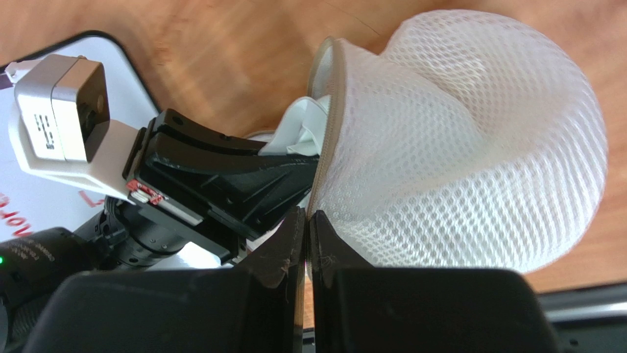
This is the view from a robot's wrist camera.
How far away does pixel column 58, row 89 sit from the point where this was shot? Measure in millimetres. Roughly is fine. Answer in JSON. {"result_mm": 140}
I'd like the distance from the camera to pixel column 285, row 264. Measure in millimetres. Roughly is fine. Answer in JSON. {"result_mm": 77}
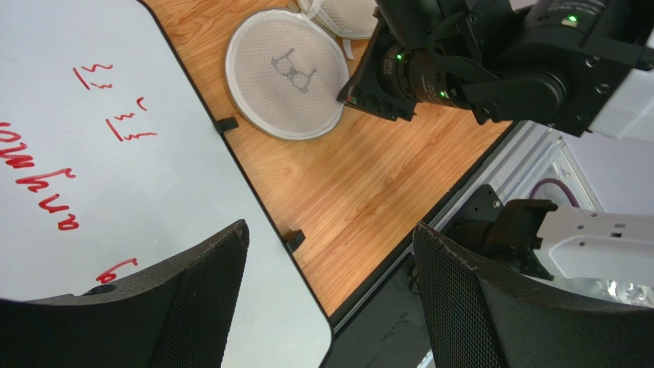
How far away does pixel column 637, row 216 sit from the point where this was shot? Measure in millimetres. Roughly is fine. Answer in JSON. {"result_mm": 293}
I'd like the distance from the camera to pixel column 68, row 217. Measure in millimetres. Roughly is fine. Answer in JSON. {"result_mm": 210}
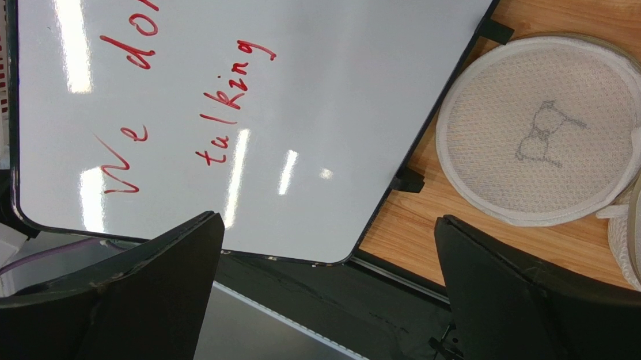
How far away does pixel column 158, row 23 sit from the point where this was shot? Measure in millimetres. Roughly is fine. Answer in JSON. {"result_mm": 233}
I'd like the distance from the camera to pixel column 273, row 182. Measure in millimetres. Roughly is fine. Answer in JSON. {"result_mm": 321}
